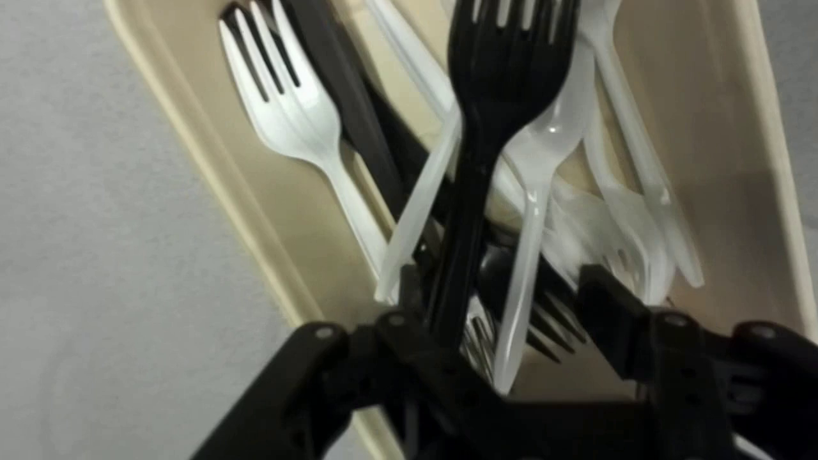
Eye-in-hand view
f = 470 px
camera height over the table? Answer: About 17.9 centimetres.
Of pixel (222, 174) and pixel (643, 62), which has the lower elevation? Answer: Pixel (643, 62).
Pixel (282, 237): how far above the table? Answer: About 3.8 centimetres.
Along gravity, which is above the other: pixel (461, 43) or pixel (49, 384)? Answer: Pixel (461, 43).
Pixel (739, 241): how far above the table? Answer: About 3.5 centimetres.
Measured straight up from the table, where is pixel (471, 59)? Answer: About 2.9 centimetres.
